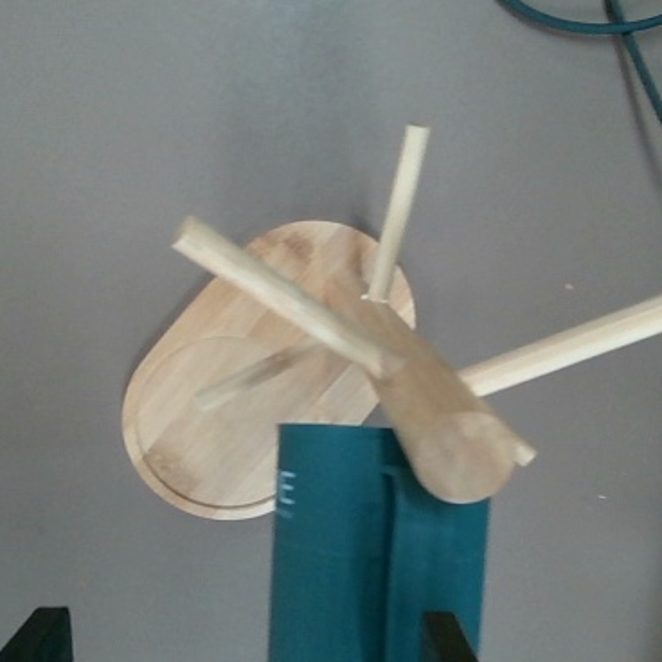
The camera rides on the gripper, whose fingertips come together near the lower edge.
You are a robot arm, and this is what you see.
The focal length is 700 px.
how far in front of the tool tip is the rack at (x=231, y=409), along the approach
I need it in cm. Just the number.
29.4

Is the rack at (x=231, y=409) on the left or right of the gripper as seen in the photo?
left

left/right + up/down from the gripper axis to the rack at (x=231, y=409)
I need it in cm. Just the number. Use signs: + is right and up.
(-2.7, 2.8)

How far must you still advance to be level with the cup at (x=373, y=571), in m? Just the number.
0.052

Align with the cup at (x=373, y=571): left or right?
right

